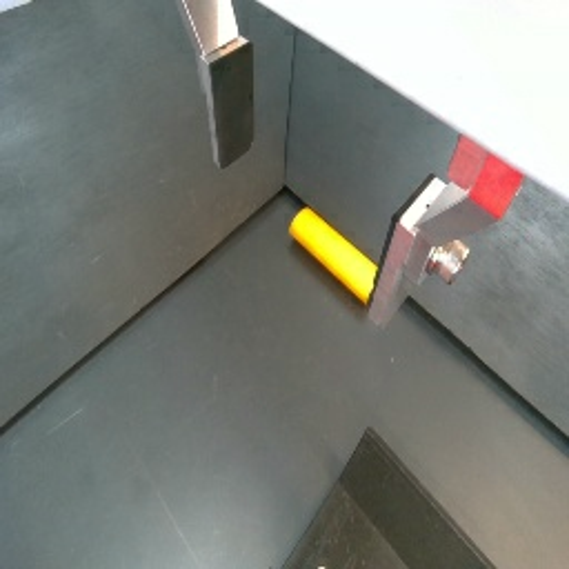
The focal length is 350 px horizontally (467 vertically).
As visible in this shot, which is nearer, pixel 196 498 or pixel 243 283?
pixel 196 498

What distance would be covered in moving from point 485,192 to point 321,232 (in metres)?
0.268

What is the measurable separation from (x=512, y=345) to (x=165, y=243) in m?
0.319

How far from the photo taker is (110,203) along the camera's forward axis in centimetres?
30.9

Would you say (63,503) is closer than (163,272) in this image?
Yes

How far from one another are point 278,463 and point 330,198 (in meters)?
0.213

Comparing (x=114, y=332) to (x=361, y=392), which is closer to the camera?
(x=361, y=392)

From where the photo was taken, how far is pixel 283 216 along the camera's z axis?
1.305 ft

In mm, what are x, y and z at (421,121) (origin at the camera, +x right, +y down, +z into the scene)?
(139, -120, 335)

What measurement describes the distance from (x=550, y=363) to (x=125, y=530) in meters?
0.344

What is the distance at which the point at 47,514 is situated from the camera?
254mm

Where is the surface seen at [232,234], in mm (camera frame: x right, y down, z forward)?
(-50, -43, 383)

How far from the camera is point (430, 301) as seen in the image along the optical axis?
325 mm

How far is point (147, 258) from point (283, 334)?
13.9 cm

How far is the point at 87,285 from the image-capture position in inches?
11.96

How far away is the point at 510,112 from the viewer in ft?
0.205

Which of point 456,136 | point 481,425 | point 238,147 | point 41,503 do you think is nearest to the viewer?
point 238,147

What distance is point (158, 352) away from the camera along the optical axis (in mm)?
316

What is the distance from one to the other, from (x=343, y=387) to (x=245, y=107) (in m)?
0.203

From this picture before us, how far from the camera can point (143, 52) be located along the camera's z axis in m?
0.317

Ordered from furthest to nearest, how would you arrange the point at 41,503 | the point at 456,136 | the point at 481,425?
the point at 456,136, the point at 481,425, the point at 41,503

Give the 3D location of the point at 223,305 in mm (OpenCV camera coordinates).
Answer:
(-53, 14, 340)

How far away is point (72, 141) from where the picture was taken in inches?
11.48
